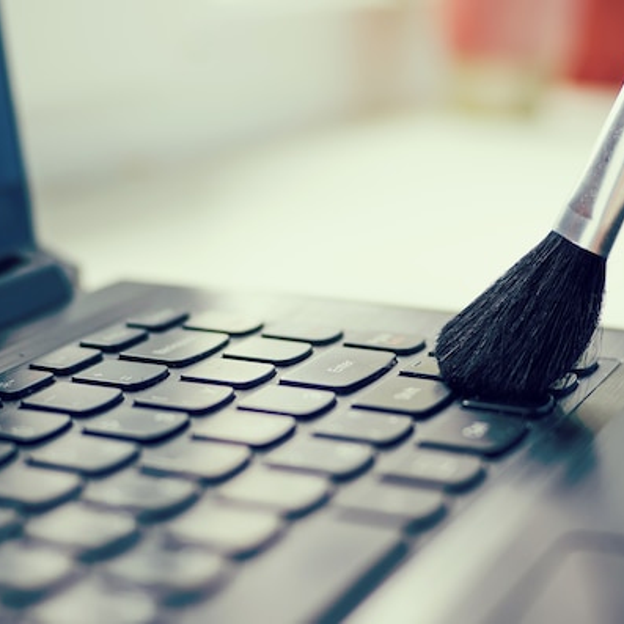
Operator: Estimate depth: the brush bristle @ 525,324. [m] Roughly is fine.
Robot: About 0.37m.
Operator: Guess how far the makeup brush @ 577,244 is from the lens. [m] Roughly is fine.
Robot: About 0.37m.
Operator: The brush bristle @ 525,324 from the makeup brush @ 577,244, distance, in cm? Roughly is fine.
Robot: About 2cm.
